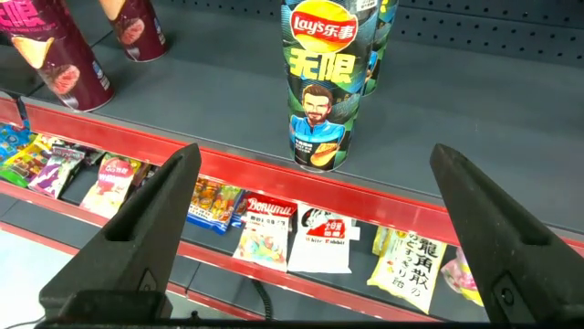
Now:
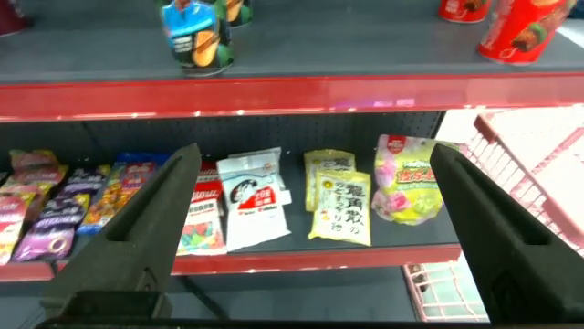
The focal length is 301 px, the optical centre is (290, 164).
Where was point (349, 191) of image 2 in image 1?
[421, 246]
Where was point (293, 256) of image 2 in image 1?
[347, 295]
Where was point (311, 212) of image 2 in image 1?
[376, 256]
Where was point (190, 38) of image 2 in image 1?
[311, 145]
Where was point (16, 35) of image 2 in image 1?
[157, 61]
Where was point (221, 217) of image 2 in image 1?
[288, 236]
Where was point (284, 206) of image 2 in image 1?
[351, 242]
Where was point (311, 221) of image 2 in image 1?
[374, 267]
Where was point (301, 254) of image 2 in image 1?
[355, 297]
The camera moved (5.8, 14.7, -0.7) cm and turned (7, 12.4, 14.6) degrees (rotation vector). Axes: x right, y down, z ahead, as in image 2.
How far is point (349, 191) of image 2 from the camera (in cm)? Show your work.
In image 1: (421, 246)
Lens distortion: small
Corrected for the turn = (421, 246) rotated by (-7, -12.4, -14.6) degrees = (373, 252)
Parallax in y = 252 − 191 = 61 px
Pixels from centre = 252 − 164 = 88 px
Depth = (focal length × move down − pixels from centre × move ahead) / parallax = (301 × 14.7 − 88 × (-0.7)) / 61 = (4424.7 − (-61.6)) / 61 = 4486.3 / 61 = 73.5 cm
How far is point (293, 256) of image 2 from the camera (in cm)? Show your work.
In image 1: (347, 295)
Lens distortion: small
Corrected for the turn = (347, 295) rotated by (-7, -12.4, -14.6) degrees = (320, 325)
Parallax in y = 325 − 256 = 69 px
Pixels from centre = 325 − 164 = 161 px
Depth = (focal length × move down − pixels from centre × move ahead) / parallax = (301 × 14.7 − 161 × (-0.7)) / 69 = (4424.7 − (-112.7)) / 69 = 4537.4 / 69 = 65.8 cm
